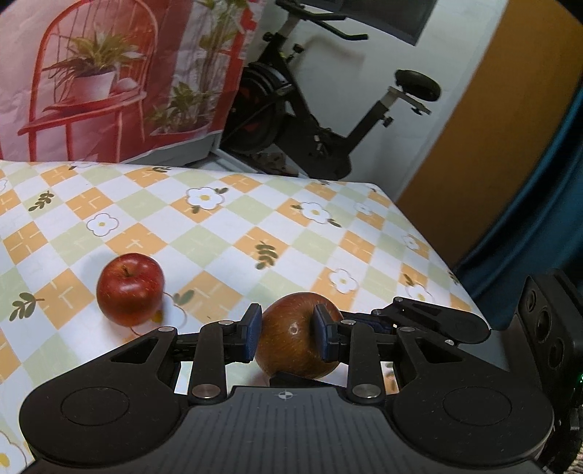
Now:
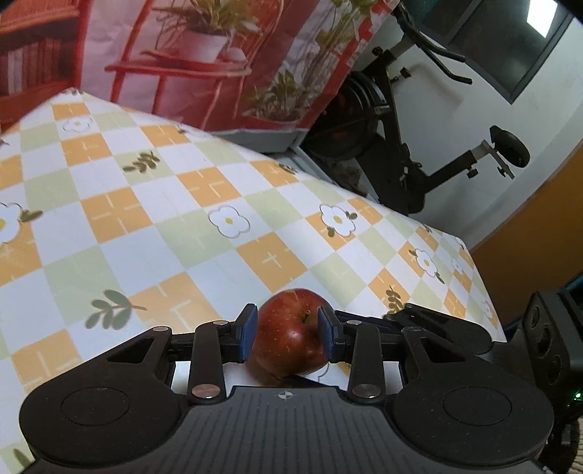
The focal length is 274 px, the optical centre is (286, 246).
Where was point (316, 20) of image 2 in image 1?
[194, 28]
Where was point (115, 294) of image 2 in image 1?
[26, 294]
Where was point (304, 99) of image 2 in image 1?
[206, 103]
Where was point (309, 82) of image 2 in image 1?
[206, 86]
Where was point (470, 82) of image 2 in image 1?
[366, 37]
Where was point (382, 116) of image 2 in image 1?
[287, 96]
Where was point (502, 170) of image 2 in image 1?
[416, 110]
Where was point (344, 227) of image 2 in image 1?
[211, 202]
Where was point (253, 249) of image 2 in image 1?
[119, 239]
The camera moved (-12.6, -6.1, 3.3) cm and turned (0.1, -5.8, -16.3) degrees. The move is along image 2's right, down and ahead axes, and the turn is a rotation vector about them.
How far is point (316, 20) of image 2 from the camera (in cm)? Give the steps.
In image 1: (194, 28)
Lens distortion: too large to triangulate
Estimated depth: about 67.3 cm
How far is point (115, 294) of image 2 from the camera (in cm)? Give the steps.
In image 1: (26, 294)
Lens distortion: too large to triangulate
Estimated depth: about 17.5 cm
